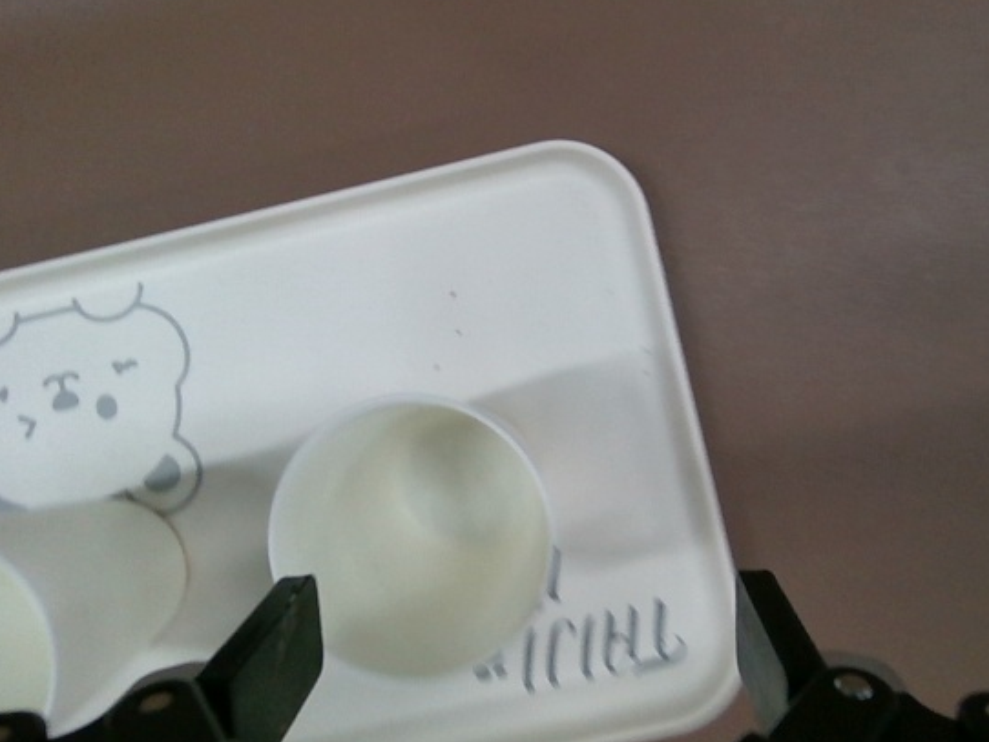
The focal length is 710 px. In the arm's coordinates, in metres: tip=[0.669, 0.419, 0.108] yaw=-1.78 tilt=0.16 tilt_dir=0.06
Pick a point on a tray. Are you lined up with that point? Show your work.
Tray: at (495, 281)
Spot straight below the gripper: (557, 496)
Offset right in the picture ≈ -0.023 m
Offset up in the picture ≈ 0.083 m
Picture right, in the arm's axes = (cos(yaw), sin(yaw)) = (cos(-1.78), sin(-1.78)) = (-0.208, -0.978)
Picture up, in the arm's axes = (-sin(yaw), cos(yaw)) = (0.978, -0.208)
Move = offset right × picture right + offset up × picture up = -0.023 × (-0.208, -0.978) + 0.083 × (0.978, -0.208) = (0.086, 0.005) m
Goal = tip + move = (0.669, 0.419) + (0.086, 0.005) = (0.755, 0.424) m
Length of the move = √(0.086² + 0.005²) = 0.086 m
Lined up (within 0.02 m)? 0.086 ≥ 0.02, so no
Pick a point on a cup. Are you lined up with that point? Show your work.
Cup: at (86, 580)
Spot straight below the gripper: (557, 496)
Offset right in the picture ≈ -0.139 m
Offset up in the picture ≈ -0.012 m
Picture right, in the arm's axes = (cos(yaw), sin(yaw)) = (cos(-1.78), sin(-1.78)) = (-0.208, -0.978)
Picture up, in the arm's axes = (-sin(yaw), cos(yaw)) = (0.978, -0.208)
Move = offset right × picture right + offset up × picture up = -0.139 × (-0.208, -0.978) + (-0.012) × (0.978, -0.208) = (0.017, 0.138) m
Goal = tip + move = (0.669, 0.419) + (0.017, 0.138) = (0.686, 0.557) m
Length of the move = √(0.017² + 0.138²) = 0.139 m
Lined up (within 0.02 m)? 0.139 ≥ 0.02, so no
